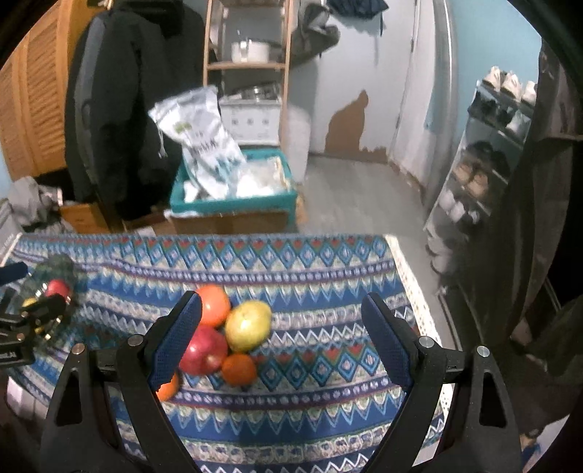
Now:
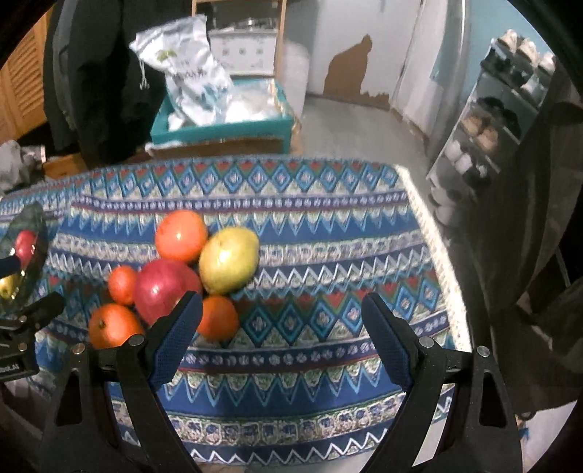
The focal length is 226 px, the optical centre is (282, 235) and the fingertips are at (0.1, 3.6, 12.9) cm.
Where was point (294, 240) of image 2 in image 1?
[299, 308]
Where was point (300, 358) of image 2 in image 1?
[304, 399]
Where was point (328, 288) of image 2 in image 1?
[327, 346]
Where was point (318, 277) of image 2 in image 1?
[318, 337]
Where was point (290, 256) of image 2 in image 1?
[296, 321]
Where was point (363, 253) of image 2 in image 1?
[355, 316]
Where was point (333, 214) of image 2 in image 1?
[331, 285]
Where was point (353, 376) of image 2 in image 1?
[347, 412]
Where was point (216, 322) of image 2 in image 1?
[239, 372]
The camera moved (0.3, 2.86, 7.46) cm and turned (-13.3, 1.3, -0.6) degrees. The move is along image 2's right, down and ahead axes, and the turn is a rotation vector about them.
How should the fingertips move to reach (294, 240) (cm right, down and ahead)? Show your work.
In image 1: (299, 308)
Lens distortion: too large to triangulate
Estimated depth ≈ 29.3 cm
Right of the camera = (x − centre x) × depth ÷ focal length = (294 − 282) × 29.3 ÷ 226 = 1.6 cm
Down from the camera = (y − centre y) × depth ÷ focal length = (240 − 235) × 29.3 ÷ 226 = 0.6 cm
Offset = (right, down, depth) − fingertips = (1.6, 0.6, 29.3) − (0.1, 3.6, 12.9) = (1.5, -3.0, 16.4) cm
Between the fingers? no
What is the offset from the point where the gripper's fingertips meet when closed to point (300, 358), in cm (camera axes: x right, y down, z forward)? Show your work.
In image 1: (304, 399)
Lens distortion: too large to triangulate
Estimated depth ≈ 20.9 cm
Right of the camera ≈ 1.9 cm
Down from the camera ≈ 12.8 cm
Offset = (right, down, depth) − fingertips = (1.9, 12.8, 20.9) − (0.1, 3.6, 12.9) = (1.8, 9.2, 8.0) cm
Between the fingers? no
